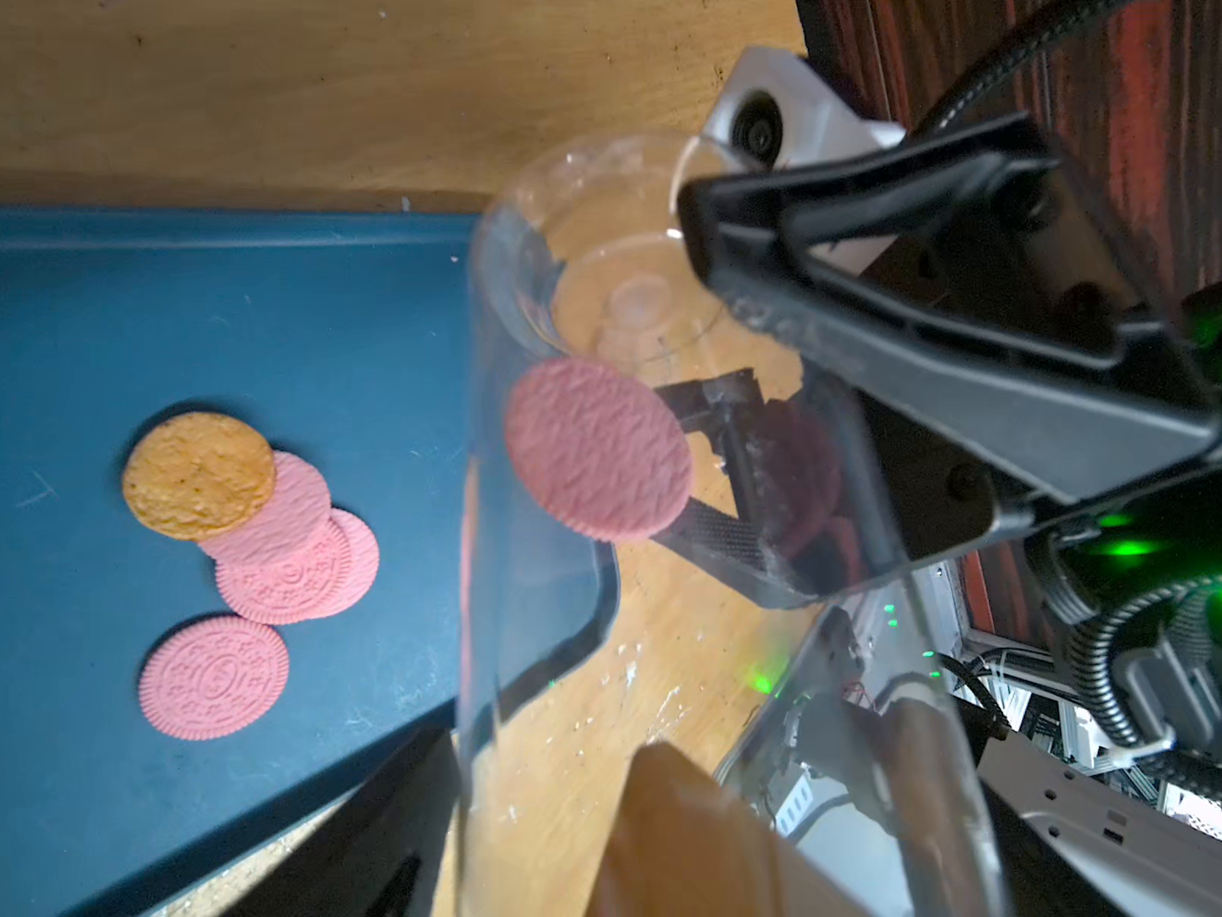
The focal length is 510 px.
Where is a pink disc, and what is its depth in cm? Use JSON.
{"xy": [214, 676], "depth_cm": 19.5}
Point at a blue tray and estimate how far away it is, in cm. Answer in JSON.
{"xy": [92, 319], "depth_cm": 17.1}
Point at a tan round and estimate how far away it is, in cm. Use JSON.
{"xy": [199, 466], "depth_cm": 18.6}
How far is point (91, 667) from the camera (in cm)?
17.6
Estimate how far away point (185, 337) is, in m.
0.186
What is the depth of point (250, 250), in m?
0.196
